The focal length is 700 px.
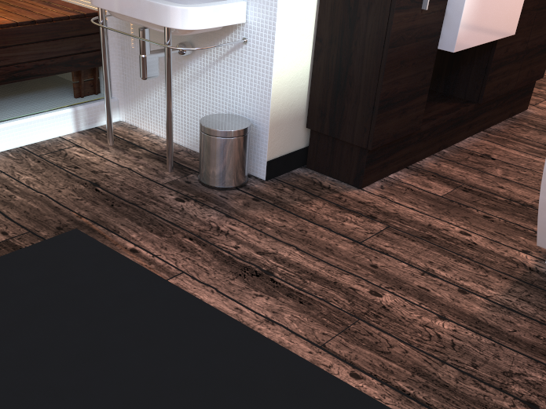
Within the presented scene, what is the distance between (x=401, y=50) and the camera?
113 inches

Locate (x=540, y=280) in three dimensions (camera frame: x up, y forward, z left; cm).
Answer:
(-28, 252, -99)

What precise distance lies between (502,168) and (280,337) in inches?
72.7

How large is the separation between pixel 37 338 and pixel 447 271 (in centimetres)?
195

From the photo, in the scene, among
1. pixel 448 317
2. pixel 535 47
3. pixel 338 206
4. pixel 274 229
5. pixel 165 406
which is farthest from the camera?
pixel 535 47

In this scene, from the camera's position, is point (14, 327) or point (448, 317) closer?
point (14, 327)

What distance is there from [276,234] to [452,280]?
2.27 feet

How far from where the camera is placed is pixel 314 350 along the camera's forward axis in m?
2.08

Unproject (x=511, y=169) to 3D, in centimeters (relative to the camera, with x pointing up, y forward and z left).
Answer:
(17, 346, -119)

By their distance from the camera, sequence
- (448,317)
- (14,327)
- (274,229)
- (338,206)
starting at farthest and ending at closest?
1. (338,206)
2. (274,229)
3. (448,317)
4. (14,327)

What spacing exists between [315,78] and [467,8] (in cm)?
70

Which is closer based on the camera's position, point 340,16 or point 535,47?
point 340,16

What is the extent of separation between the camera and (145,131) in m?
3.61

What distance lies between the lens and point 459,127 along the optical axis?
3.69 m

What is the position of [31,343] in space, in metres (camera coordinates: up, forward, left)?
(-0.16, 0.82, 0.28)

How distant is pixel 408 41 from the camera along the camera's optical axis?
9.49 ft

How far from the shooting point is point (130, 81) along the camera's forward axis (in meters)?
3.57

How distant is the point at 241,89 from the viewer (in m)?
3.06

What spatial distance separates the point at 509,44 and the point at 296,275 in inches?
79.2

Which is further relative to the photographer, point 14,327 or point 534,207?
point 534,207

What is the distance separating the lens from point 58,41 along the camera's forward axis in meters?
3.31

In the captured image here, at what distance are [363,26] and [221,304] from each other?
51.4 inches

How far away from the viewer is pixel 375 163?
10.3 ft
